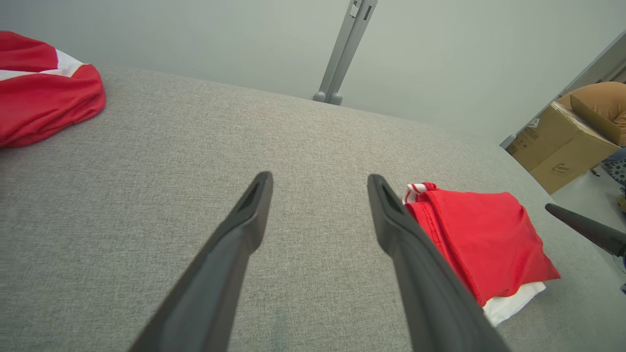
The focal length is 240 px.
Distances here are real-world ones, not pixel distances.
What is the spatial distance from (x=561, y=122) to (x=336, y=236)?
1168 millimetres

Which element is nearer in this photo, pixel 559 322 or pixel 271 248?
pixel 271 248

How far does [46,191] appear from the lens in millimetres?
180

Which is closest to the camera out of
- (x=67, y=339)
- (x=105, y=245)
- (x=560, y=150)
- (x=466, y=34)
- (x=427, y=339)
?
(x=427, y=339)

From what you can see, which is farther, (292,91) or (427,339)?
(292,91)

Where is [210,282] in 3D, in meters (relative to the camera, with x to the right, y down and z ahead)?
(-0.027, 0.030, 0.062)

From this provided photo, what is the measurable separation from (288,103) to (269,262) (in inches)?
10.13

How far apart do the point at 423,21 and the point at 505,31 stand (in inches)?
10.59

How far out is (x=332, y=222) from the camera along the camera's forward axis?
0.818 ft

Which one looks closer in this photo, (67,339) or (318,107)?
(67,339)

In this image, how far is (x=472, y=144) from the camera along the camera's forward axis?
50.7 cm

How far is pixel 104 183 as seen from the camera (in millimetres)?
200

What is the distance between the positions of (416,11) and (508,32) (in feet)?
1.026

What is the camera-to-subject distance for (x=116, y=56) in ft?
1.526

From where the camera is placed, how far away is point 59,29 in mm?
401

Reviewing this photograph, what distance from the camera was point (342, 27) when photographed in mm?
564

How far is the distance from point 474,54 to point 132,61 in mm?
883

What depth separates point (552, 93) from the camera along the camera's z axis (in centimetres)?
85.0

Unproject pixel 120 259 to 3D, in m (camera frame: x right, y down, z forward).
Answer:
(-0.140, 0.067, 0.169)

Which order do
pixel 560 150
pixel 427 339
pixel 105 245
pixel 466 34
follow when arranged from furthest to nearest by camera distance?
pixel 560 150
pixel 466 34
pixel 105 245
pixel 427 339

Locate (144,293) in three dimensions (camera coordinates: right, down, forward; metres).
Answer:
(-0.117, 0.087, 0.161)

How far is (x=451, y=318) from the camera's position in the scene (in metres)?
0.056
